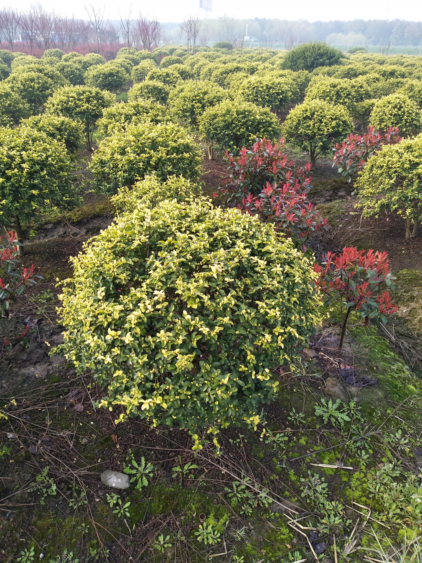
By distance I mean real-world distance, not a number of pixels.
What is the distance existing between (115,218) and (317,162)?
11221 millimetres

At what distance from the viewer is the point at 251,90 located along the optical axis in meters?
13.6

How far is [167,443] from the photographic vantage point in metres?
3.47

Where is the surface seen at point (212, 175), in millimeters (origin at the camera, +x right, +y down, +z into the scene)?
(67, -3750, 10672)

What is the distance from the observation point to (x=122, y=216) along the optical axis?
13.2ft

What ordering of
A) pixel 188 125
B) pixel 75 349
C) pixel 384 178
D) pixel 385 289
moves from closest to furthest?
pixel 75 349 → pixel 385 289 → pixel 384 178 → pixel 188 125

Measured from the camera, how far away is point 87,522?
286 centimetres

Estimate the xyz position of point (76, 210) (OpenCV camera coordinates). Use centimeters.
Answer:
(-365, -192, 815)

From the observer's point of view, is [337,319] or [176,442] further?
[337,319]

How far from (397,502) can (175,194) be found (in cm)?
518

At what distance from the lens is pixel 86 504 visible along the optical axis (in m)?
2.98

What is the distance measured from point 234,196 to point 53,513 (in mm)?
5795

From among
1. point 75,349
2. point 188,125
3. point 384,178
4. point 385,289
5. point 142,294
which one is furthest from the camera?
point 188,125

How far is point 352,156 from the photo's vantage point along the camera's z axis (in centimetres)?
820

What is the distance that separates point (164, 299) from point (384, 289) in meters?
4.80

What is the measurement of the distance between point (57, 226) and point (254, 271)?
6.33 meters

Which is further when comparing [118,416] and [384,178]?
[384,178]

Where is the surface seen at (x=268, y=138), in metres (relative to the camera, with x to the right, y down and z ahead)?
(1.81, -4.47, 9.41)

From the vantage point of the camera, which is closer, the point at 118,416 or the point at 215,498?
the point at 215,498

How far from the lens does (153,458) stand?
3346 mm

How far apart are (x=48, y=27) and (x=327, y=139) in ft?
192

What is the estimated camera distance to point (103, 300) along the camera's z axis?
112 inches

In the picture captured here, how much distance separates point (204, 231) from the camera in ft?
10.7
